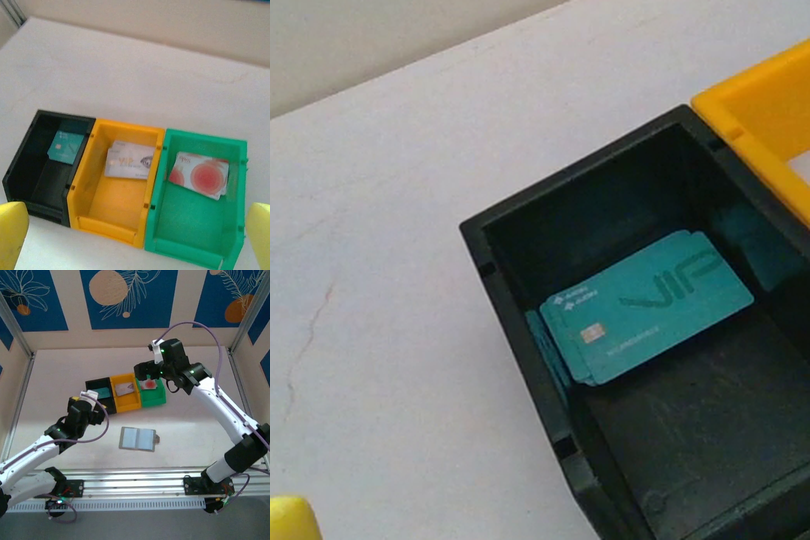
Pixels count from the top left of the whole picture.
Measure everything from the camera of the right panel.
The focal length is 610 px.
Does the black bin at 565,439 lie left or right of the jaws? Left, judging by the image.
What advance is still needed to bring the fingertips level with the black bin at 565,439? 94 millimetres forward.
